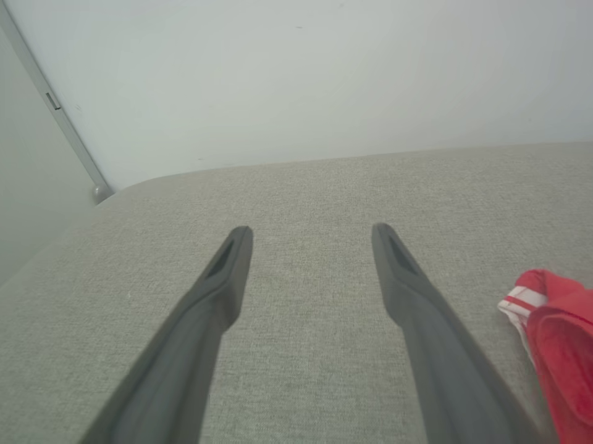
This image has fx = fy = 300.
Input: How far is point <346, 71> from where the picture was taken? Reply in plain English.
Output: About 54.1 cm.
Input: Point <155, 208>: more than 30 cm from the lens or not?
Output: Yes
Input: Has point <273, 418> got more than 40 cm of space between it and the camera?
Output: No
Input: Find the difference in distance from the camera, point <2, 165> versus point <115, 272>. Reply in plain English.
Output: The gap is 31.7 cm.
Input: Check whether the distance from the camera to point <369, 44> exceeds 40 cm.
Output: Yes
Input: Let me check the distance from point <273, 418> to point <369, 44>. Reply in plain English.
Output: Best guess: 55.9 cm.
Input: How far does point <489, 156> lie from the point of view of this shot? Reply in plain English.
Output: Maybe 35.6 cm.
